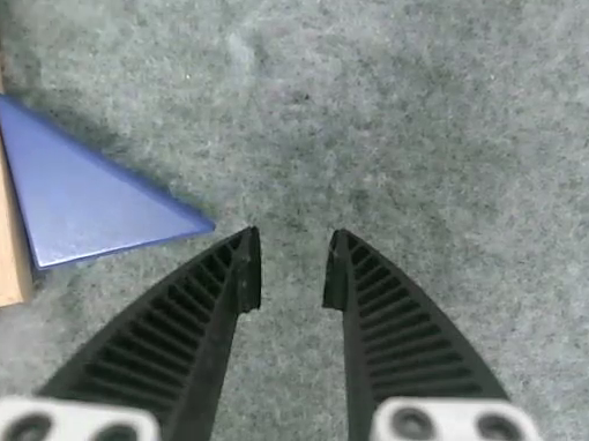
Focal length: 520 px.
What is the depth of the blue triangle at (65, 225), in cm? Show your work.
True size ≈ 3.3 cm
Edges: (40, 267), (106, 159)
Apparent size = √((106 - 40)² + (267 - 159)²) = 127 px
Distance = focal length × true size / apparent size = 520 × 3.3 / 127 = 13.5 cm
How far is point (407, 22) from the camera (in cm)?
15.6
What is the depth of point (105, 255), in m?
0.150
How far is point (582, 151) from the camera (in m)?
0.162
